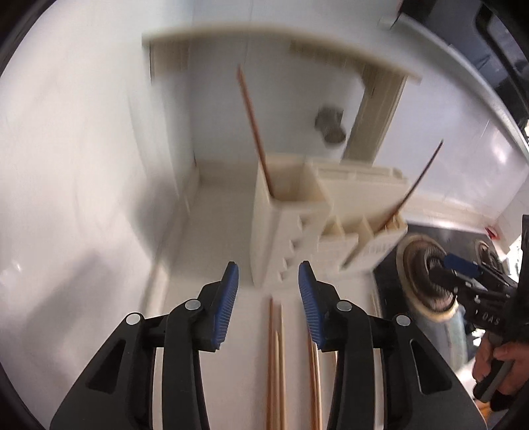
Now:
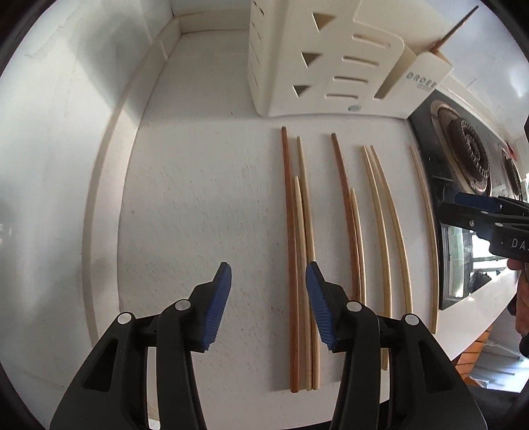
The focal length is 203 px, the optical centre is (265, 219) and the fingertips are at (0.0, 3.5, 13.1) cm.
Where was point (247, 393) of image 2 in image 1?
out of view
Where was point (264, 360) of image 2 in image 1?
out of view
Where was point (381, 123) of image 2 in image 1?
[349, 281]
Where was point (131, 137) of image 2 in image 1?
[165, 285]
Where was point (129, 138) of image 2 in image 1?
[163, 287]
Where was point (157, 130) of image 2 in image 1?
[184, 283]
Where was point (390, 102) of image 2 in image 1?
[353, 268]
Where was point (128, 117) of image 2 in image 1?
[163, 269]
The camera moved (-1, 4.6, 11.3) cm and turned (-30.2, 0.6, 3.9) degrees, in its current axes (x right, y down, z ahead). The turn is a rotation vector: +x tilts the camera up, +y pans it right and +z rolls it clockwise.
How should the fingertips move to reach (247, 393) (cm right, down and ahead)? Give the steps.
In image 1: out of view, so can't triangulate
Depth: about 13.8 cm
Right of the camera: about -1.7 cm
Down from the camera: about 16.4 cm
Offset = (right, down, depth) - fingertips = (-1.7, 16.4, 13.8) - (0.0, 3.5, 13.1) = (-1.7, 12.9, 0.7) cm
Between the fingers? no
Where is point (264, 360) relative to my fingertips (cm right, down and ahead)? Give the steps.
In image 1: out of view, so can't triangulate
Depth: about 14.7 cm
Right of the camera: about -0.1 cm
Down from the camera: about 12.4 cm
Offset = (right, down, depth) - fingertips = (-0.1, 12.4, 14.7) - (0.0, 3.5, 13.1) = (-0.1, 8.9, 1.6) cm
Between the fingers? no
